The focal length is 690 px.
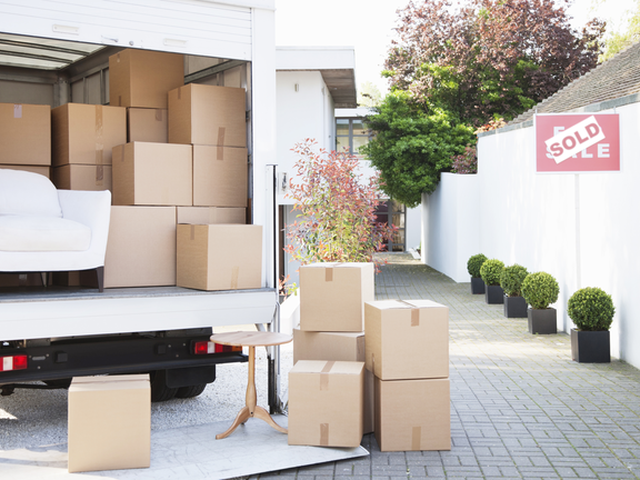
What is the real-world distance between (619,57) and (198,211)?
1102 centimetres

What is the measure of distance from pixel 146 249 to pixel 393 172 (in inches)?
642

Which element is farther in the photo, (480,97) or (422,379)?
(480,97)

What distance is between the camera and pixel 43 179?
5.23 m

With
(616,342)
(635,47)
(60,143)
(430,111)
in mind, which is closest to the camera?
(60,143)

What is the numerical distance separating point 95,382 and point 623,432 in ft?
11.8

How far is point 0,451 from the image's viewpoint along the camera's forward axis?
443 centimetres

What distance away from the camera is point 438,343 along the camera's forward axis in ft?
14.9

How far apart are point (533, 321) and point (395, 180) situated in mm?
12090

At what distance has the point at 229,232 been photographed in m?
4.82

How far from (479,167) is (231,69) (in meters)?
11.4

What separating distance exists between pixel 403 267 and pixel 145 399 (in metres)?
18.6

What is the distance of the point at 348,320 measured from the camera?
5.00 m

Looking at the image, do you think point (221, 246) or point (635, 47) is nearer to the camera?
point (221, 246)

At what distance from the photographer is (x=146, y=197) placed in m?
5.10

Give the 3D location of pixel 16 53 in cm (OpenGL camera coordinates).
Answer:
(-301, 184, -690)

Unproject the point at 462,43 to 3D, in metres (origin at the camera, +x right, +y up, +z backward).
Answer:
(4.67, 6.41, -22.65)

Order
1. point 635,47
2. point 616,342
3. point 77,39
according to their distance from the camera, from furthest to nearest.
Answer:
point 635,47 → point 616,342 → point 77,39

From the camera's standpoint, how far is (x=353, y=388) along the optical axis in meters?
4.41

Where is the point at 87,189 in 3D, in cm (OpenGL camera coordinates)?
(-190, 41, -569)

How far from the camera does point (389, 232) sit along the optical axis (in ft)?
38.2

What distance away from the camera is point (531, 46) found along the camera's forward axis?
22290 mm

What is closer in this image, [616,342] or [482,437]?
[482,437]
